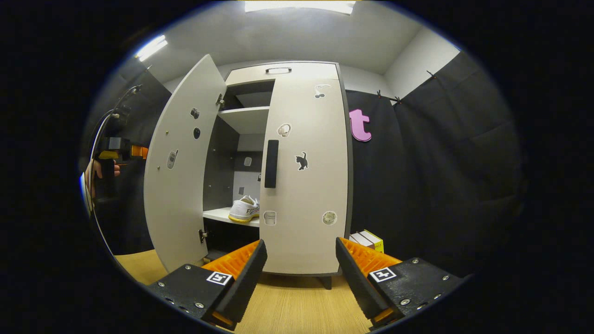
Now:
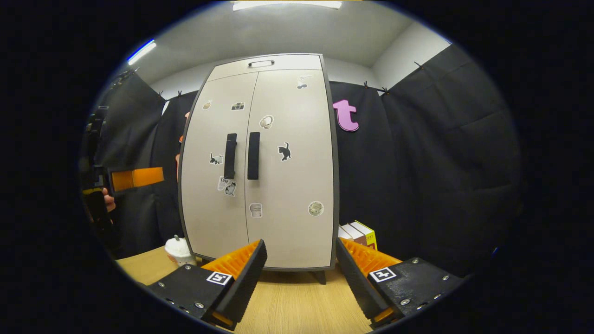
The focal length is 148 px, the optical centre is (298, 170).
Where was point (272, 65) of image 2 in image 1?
[289, 73]
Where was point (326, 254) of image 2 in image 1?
[336, 262]
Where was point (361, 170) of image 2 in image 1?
[373, 180]
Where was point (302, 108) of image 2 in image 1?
[320, 118]
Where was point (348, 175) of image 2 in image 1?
[359, 184]
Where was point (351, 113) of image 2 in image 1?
[365, 123]
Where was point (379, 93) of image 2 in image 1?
[392, 103]
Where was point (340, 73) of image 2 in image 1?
[354, 81]
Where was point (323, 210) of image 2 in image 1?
[336, 220]
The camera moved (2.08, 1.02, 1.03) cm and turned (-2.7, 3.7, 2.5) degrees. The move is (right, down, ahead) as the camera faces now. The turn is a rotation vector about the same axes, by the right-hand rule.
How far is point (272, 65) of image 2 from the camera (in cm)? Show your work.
In image 1: (289, 73)
Lens distortion: too large to triangulate
Depth ≈ 48.5 cm
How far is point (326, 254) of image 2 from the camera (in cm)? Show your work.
In image 1: (336, 262)
Lens distortion: too large to triangulate
Depth ≈ 39.8 cm
